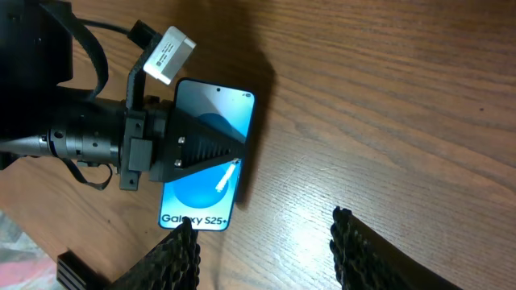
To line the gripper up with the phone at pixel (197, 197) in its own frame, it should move 6 cm left and 9 cm down.
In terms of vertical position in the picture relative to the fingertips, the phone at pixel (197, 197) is further up.
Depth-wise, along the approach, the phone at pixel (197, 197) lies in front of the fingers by 15 cm.
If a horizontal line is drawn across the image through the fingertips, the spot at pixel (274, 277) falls below it.
